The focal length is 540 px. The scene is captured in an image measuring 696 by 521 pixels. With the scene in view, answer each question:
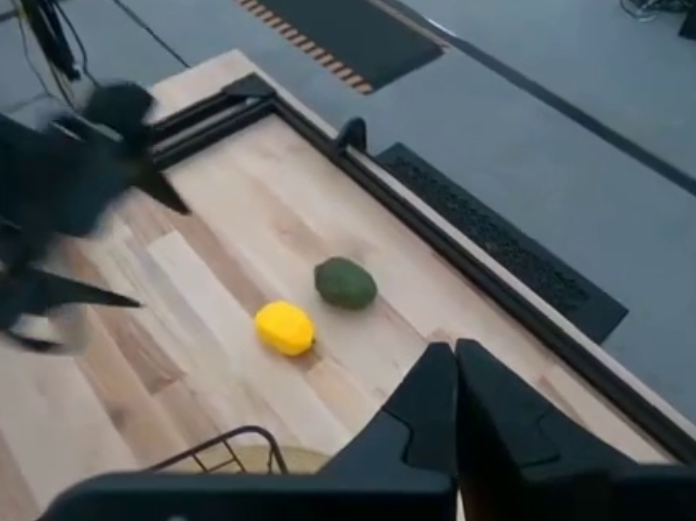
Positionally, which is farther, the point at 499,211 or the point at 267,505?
the point at 499,211

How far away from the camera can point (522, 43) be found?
244.4 centimetres

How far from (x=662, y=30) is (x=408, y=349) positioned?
2681 millimetres

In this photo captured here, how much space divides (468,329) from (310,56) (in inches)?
82.79

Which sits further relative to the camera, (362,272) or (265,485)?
(362,272)

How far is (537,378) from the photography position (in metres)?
0.561

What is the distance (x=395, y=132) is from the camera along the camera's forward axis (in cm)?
209.9

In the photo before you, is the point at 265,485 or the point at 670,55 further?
the point at 670,55

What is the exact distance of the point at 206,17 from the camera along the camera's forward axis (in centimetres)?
264.9

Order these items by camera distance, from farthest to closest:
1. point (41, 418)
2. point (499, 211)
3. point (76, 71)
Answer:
point (499, 211) → point (76, 71) → point (41, 418)

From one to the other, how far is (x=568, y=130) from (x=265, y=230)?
1.757 metres

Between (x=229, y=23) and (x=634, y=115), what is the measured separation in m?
1.892

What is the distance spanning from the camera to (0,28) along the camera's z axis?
2.572m

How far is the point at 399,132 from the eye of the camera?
2.099 m

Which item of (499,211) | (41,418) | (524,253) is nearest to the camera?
(41,418)

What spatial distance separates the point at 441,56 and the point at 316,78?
0.582 m

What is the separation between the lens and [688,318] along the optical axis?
1532 mm

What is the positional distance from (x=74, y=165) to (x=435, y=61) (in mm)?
2290

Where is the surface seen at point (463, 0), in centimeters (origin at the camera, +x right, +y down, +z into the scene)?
(59.4, -133.1, 269.1)

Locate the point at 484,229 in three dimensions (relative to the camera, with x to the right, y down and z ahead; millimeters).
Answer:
(271, -61, 1031)

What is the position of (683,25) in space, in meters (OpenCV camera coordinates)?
(1.621, -1.139, 2.426)

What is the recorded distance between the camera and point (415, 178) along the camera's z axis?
1127mm

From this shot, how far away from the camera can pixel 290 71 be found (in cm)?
236.4
